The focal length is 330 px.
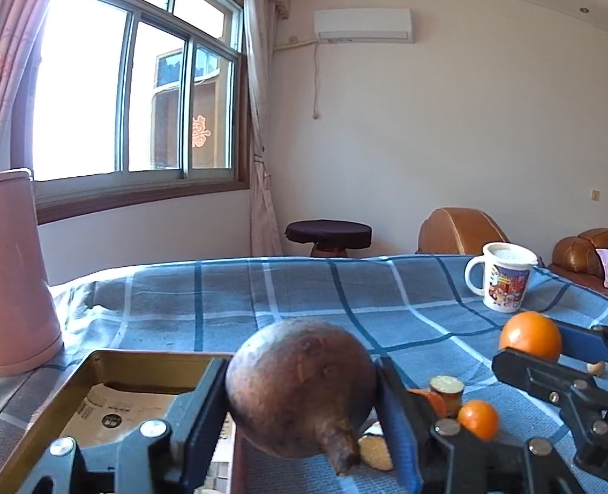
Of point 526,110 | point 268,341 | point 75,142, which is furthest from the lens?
point 526,110

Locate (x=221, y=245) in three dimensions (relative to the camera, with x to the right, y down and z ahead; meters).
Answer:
(-0.562, -0.014, 2.191)

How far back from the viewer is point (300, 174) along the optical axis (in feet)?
8.85

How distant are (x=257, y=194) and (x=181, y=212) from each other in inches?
34.49

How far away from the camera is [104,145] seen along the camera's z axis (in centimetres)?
126.6

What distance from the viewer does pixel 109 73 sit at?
1.19 meters

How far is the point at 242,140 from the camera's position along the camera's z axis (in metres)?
2.39

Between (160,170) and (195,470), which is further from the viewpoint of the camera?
(160,170)

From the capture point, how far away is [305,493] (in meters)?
0.17

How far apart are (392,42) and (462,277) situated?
250.8cm

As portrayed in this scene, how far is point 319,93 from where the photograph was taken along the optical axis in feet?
8.30

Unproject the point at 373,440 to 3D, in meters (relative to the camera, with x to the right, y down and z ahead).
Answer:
(0.048, 0.131, 0.193)

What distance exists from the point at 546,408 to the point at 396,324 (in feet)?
0.79

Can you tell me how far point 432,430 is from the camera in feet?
0.23

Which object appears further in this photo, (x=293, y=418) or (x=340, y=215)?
(x=340, y=215)

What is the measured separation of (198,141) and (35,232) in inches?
75.73

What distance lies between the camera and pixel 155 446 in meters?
0.06

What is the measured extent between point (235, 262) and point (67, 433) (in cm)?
35.2

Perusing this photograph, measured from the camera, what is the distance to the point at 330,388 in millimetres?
86

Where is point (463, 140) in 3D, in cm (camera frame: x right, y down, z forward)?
(126.0, -87.8, 229.6)

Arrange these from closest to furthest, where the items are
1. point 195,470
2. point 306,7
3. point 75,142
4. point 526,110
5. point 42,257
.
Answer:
point 195,470, point 42,257, point 75,142, point 526,110, point 306,7

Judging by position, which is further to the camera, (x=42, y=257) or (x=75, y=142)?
(x=75, y=142)

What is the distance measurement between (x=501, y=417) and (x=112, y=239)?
4.770ft
